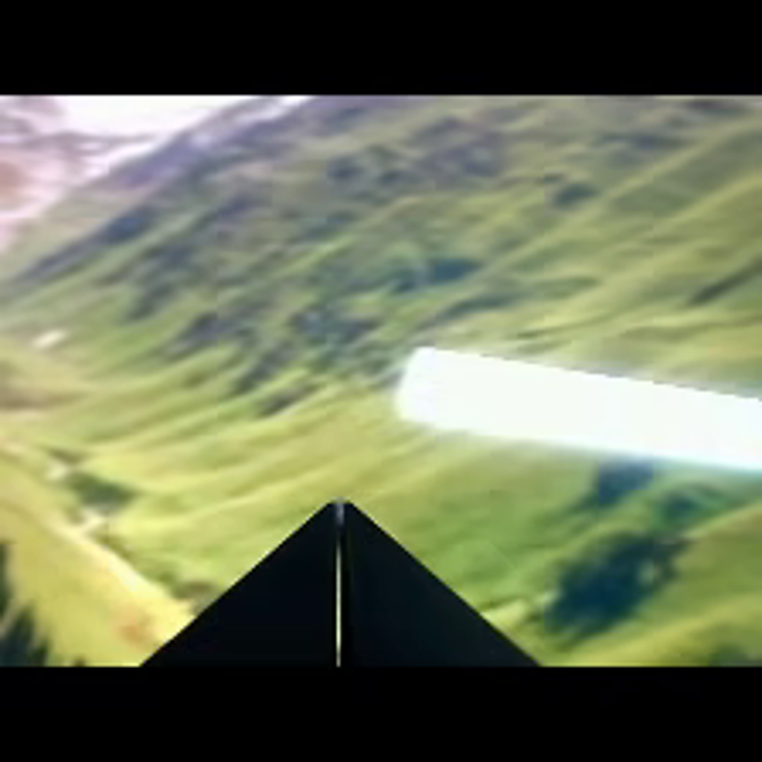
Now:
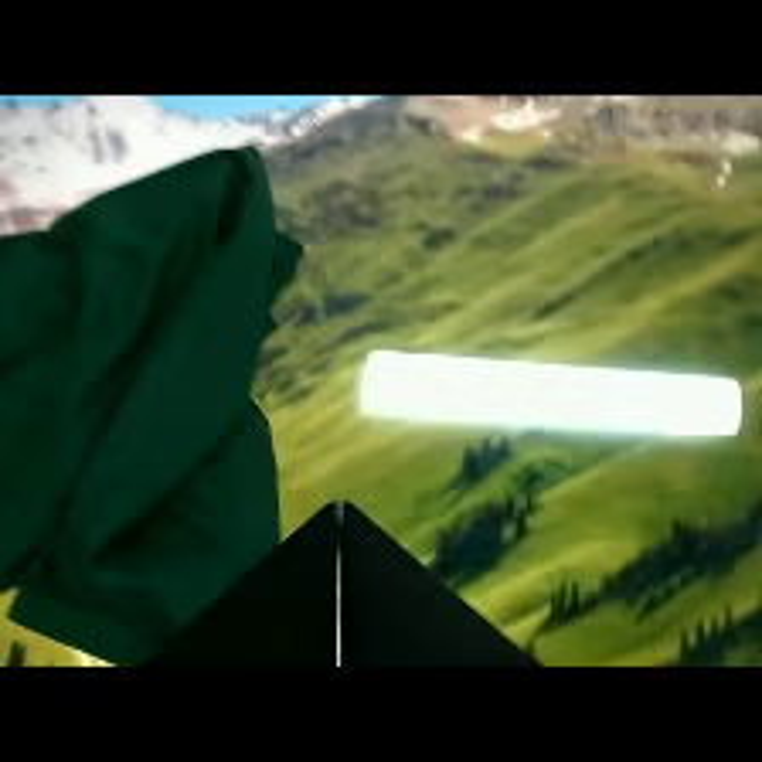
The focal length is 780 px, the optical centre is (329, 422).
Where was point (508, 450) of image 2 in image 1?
[650, 470]
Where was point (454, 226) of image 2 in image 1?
[592, 180]
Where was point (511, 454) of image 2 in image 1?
[654, 474]
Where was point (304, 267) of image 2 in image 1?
[404, 221]
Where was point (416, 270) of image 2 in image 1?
[543, 234]
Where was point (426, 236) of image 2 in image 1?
[557, 191]
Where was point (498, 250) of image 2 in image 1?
[648, 213]
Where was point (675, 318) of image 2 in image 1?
out of view
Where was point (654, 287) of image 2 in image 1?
out of view
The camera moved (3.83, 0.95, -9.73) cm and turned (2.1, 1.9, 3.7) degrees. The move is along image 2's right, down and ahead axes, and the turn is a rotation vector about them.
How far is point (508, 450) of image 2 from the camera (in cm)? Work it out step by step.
Same point in image 1: (650, 470)
Lens distortion: small
Corrected for the turn = (650, 470) rotated by (-2.1, -1.9, -3.7) degrees = (624, 478)
Parallax in x = 624 - 508 = 116 px
Pixels from centre = 624 - 329 = 295 px
Depth = (focal length * move right - pixels from centre * move ahead) / parallax = (780 * 3.83 - 295 * (-9.73)) / 116 = (2987.4 - (-2870.35)) / 116 = 5857.75 / 116 = 50.5 cm
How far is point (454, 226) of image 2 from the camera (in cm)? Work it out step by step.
Same point in image 1: (592, 180)
Lens distortion: small
Corrected for the turn = (592, 180) rotated by (-2.1, -1.9, -3.7) degrees = (546, 198)
Parallax in x = 546 - 454 = 92 px
Pixels from centre = 546 - 329 = 217 px
Depth = (focal length * move right - pixels from centre * move ahead) / parallax = (780 * 3.83 - 217 * (-9.73)) / 92 = (2987.4 - (-2111.41)) / 92 = 5098.81 / 92 = 55.4 cm
